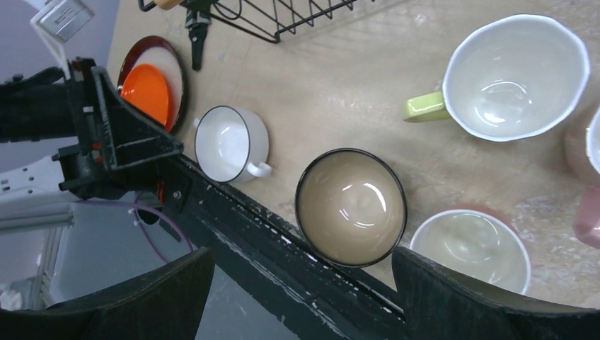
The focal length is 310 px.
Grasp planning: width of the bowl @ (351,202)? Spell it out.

Twelve centimetres

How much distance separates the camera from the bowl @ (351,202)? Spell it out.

Thirty-eight centimetres

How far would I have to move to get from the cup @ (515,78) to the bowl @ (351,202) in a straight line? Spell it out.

Twenty-one centimetres

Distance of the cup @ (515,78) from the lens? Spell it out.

Twenty-four centimetres

